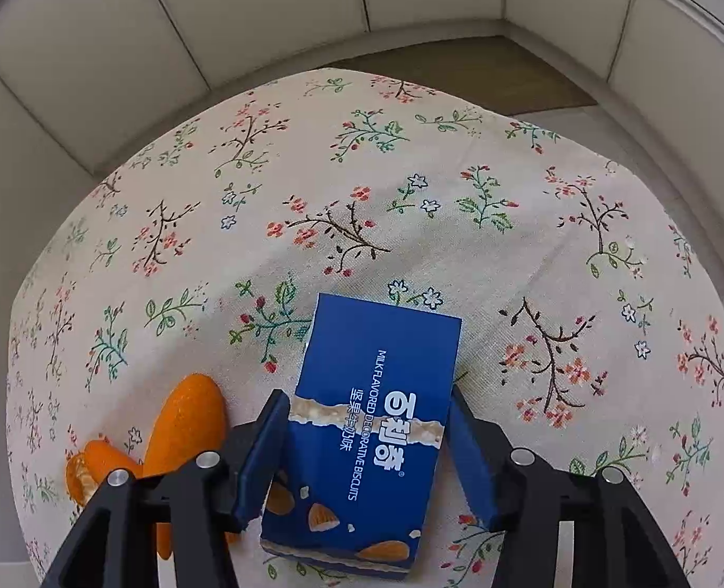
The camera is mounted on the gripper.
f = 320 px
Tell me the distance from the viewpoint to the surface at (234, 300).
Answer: 141 millimetres.
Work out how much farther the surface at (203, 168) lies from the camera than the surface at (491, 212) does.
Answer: 39 millimetres.
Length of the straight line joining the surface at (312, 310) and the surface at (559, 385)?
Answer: 109 millimetres.
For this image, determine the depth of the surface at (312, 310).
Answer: 138 millimetres.
